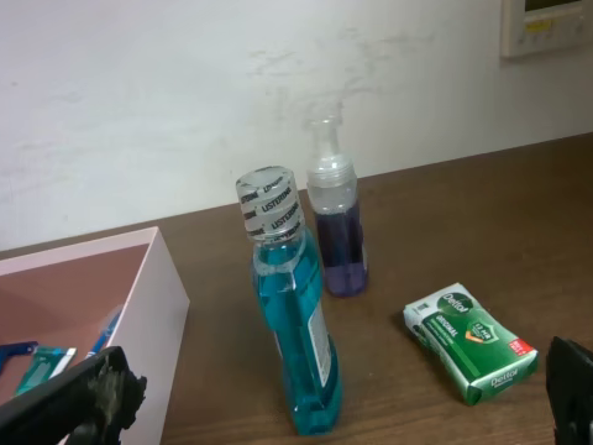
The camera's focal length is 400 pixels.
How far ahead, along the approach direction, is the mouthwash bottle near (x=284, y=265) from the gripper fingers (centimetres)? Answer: 11.2 centimetres
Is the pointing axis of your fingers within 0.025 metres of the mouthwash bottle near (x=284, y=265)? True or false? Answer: false
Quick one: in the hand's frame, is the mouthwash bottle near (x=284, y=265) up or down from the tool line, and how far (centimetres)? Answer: 3.8 centimetres down
